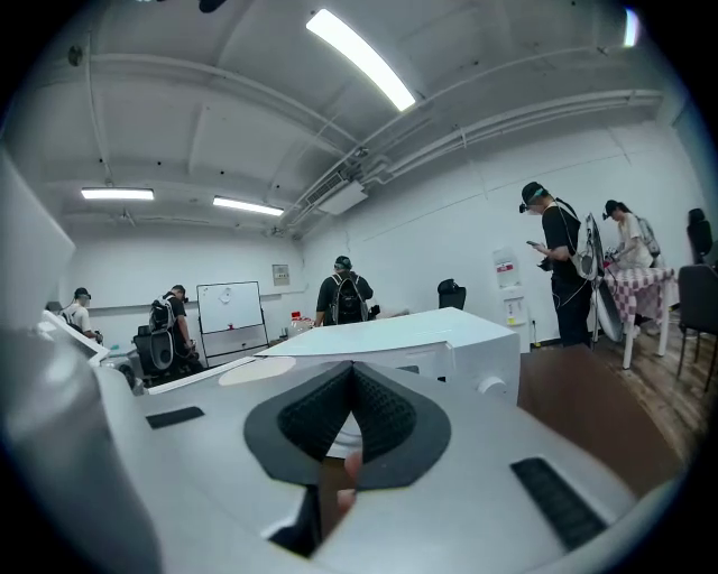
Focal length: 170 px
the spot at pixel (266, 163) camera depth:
2.2 meters
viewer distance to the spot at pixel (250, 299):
2.9 meters
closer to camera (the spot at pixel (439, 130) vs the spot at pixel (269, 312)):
the spot at pixel (439, 130)
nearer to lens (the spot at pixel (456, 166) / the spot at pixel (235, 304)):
the spot at pixel (456, 166)
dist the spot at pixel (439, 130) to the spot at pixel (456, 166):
0.6 meters
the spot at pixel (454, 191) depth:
2.0 meters
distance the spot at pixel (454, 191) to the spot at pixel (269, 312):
4.2 meters
